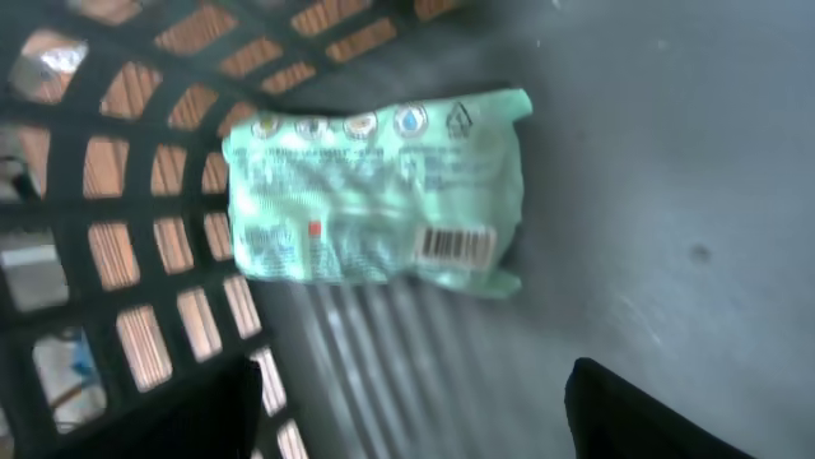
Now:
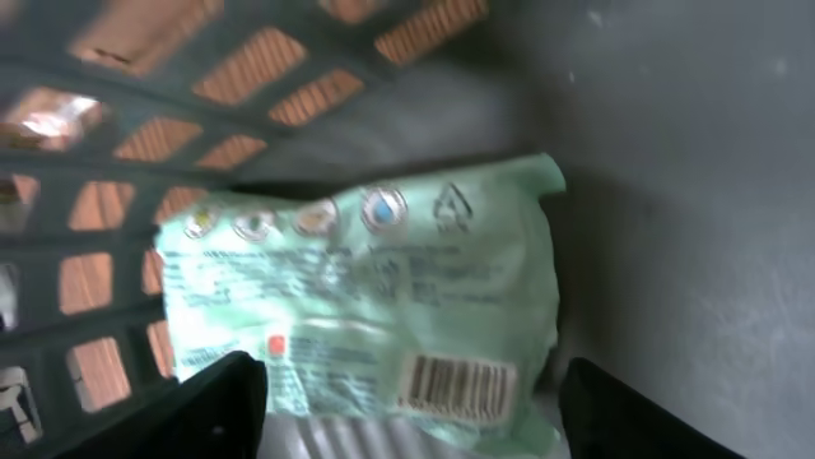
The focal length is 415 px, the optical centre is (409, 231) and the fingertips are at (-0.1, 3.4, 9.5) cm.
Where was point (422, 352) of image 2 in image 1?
[430, 225]
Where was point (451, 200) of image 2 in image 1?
[458, 115]
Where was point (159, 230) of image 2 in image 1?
[225, 136]
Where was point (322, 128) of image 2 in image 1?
[355, 66]
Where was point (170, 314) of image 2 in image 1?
[233, 199]
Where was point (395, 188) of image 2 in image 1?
[420, 104]
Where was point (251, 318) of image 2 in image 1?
[297, 206]
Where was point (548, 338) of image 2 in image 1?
[515, 217]
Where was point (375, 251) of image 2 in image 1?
[401, 151]
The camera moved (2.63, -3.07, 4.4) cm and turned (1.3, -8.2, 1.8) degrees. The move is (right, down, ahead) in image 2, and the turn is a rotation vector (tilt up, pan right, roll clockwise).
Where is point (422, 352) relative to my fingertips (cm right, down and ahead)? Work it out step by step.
Match in image 1: (430, 225)
Lens distortion: small
Corrected for the turn = (430, 225) rotated by (-1.3, 8.2, -1.8) degrees = (490, 233)
Disparity in y = 233 - 352 = -119 px
Pixels from centre = 233 - 231 = 2 px
Depth = (focal length * move down - pixels from centre * move ahead) / disparity = (415 * (-3.07) - 2 * 4.4) / (-119) = (-1274.05 - 8.8) / (-119) = -1282.85 / (-119) = 10.8 cm
Right of the camera = (x - centre x) * depth / focal length = (422 - 409) * 10.8 / 415 = 0.3 cm
Down from the camera = (y - centre y) * depth / focal length = (352 - 231) * 10.8 / 415 = 3.1 cm
Offset = (right, down, depth) - fingertips = (0.3, 3.1, 10.8) - (-0.1, 3.4, 9.5) = (0.4, -0.3, 1.3) cm
Would the fingertips close on that exact spot? maybe
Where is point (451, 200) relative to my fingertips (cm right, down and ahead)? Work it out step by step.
Match in image 1: (458, 115)
Lens distortion: small
Corrected for the turn = (458, 115) rotated by (-1.3, 8.2, -1.8) degrees = (516, 120)
Disparity in y = 120 - 200 = -80 px
Pixels from centre = 120 - 231 = -111 px
Depth = (focal length * move down - pixels from centre * move ahead) / disparity = (415 * (-3.07) - (-111) * 4.4) / (-80) = (-1274.05 - (-488.4)) / (-80) = -785.65 / (-80) = 9.8 cm
Right of the camera = (x - centre x) * depth / focal length = (451 - 409) * 9.8 / 415 = 1.0 cm
Down from the camera = (y - centre y) * depth / focal length = (200 - 231) * 9.8 / 415 = -0.7 cm
Offset = (right, down, depth) - fingertips = (1.0, -0.7, 9.8) - (-0.1, 3.4, 9.5) = (1.1, -4.1, 0.3) cm
Would the fingertips close on that exact spot? no
